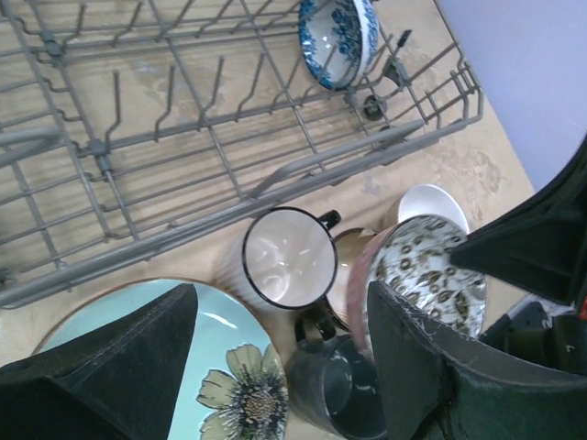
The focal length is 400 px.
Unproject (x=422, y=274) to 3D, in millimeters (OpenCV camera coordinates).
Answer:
(100, 42, 303)

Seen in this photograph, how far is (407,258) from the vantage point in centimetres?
29.7

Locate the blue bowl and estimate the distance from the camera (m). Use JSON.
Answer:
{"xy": [336, 27], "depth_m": 0.466}

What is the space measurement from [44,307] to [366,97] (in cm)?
44.7

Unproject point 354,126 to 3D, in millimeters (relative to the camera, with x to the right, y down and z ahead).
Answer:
(82, -126, 529)

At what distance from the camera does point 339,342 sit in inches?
13.62

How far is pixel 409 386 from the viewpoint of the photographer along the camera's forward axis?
0.09 metres

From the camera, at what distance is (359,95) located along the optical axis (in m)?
0.54

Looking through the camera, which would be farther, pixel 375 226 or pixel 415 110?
pixel 415 110

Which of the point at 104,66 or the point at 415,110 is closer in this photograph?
the point at 104,66

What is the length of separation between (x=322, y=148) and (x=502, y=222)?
0.889 feet

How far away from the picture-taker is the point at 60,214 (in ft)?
1.15

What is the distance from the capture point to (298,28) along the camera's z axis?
1.601 ft

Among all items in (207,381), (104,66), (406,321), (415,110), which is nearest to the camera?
(406,321)

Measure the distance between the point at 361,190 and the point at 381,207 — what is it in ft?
0.12

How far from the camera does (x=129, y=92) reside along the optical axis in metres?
0.41

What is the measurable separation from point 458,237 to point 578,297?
80 mm

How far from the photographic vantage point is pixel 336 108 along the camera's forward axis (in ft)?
1.71
